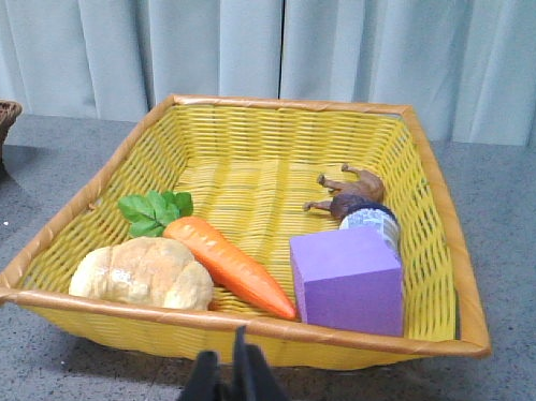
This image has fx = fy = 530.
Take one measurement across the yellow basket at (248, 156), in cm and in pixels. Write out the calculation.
True size: about 30.0 cm
Edge pixels: (48, 222), (464, 241)
Apparent size = sqrt((464 - 48)^2 + (241 - 222)^2) = 416 px
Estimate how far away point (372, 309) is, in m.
0.330
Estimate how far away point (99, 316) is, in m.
0.314
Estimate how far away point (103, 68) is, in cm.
77.1
